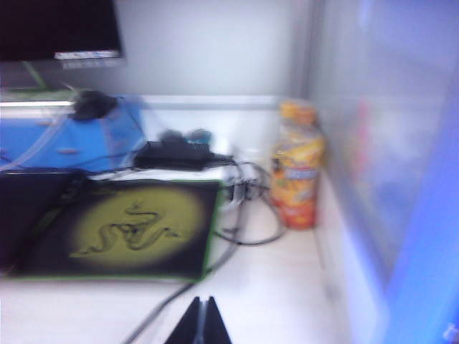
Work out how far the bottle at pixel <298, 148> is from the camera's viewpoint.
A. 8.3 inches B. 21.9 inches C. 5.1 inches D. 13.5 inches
B

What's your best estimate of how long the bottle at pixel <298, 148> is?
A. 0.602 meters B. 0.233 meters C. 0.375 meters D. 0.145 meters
B

